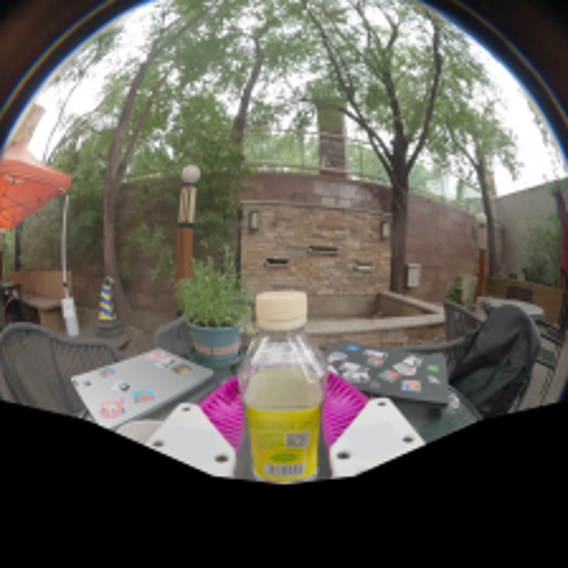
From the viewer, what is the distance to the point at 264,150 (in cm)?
264.4

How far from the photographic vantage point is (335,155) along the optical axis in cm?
279.8

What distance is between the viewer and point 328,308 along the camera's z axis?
3141 millimetres

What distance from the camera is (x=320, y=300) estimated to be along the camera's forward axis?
3100mm

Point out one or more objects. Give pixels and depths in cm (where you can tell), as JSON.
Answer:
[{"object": "yellow-labelled bottle", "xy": [282, 381]}, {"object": "stone wall", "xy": [318, 229], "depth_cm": 294.3}]

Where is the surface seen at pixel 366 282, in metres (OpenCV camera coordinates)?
(1.213, -0.001, 3.173)

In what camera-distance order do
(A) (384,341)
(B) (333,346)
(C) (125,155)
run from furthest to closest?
(C) (125,155), (A) (384,341), (B) (333,346)

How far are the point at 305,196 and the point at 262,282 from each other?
4.287 ft

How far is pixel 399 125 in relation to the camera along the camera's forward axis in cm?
259.7

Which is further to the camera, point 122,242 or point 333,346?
point 122,242

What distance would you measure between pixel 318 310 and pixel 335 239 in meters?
1.03

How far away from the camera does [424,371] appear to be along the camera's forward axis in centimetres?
43.7

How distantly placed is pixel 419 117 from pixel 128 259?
516.5 cm

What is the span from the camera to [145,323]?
8.005 feet

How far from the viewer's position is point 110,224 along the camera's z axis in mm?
2180

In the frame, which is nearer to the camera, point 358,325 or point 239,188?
point 358,325

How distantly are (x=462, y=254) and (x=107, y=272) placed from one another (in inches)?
244.34

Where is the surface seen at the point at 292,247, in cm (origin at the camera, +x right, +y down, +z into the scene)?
(9.9, -47.4, 293.4)
